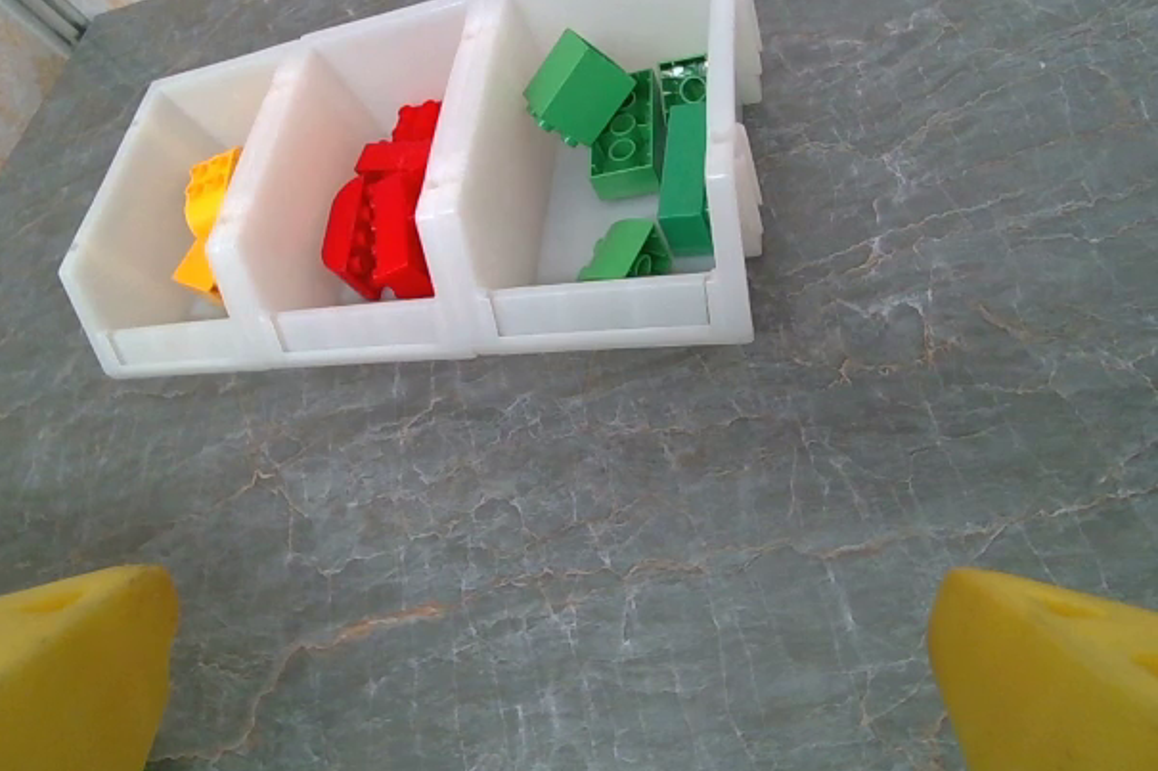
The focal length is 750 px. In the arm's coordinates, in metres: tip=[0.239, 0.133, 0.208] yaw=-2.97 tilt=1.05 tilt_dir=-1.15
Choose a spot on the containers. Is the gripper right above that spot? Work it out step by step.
Containers: at (603, 316)
Going straight down, the gripper lands at: (795, 709)
Error right in the image ≈ -0.046 m
Error up in the image ≈ 0.141 m
Image right, in the arm's axes = (cos(yaw), sin(yaw)) = (cos(-2.97), sin(-2.97)) = (-0.985, -0.171)
Image up, in the arm's axes = (-sin(yaw), cos(yaw)) = (0.171, -0.985)
Move = error right · image right + error up · image up = -0.046 · (-0.985, -0.171) + 0.141 · (0.171, -0.985) = (0.069, -0.131) m
New position = tip + move = (0.239, 0.133) + (0.069, -0.131) = (0.308, 0.002) m
Distance to move = √(0.069² + (-0.131)²) = 0.148 m
Lined up (within 0.02 m)? 0.148 ≥ 0.02, so no
